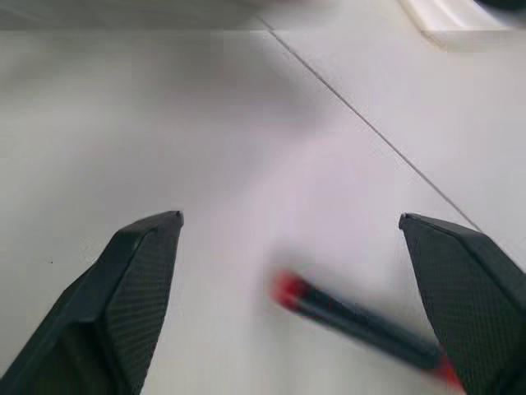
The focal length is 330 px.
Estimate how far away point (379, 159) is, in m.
0.23
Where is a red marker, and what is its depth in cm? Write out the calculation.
Pixel: (362, 322)
Opposite edges: (362, 341), (376, 313)
Span in pixels = sqrt((376 - 362)^2 + (341 - 313)^2) = 31 px
Actual span ≈ 1.6 cm
Distance from the camera = focal length * actual span / span in pixels = 330 * 1.6 / 31 = 17.0 cm
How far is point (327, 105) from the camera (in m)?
0.23
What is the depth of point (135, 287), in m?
0.07
